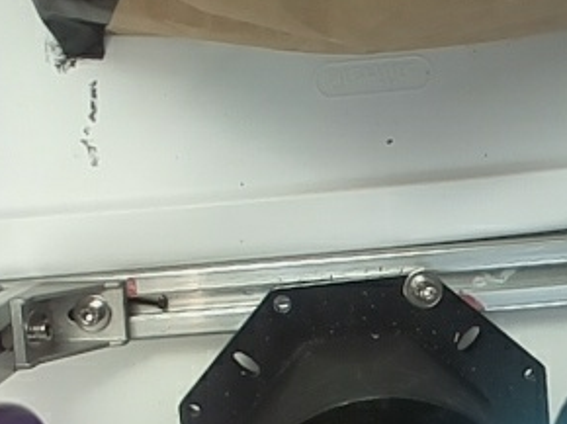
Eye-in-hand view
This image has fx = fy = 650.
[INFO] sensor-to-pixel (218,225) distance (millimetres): 280
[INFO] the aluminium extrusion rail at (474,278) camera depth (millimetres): 279
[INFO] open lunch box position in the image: Can't see any open lunch box.
